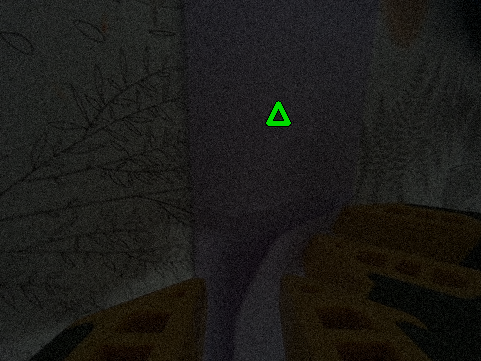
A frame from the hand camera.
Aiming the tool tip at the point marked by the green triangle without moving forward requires 0.5 inches right and 1.8 inches up.
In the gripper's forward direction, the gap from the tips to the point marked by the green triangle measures 1.9 inches.
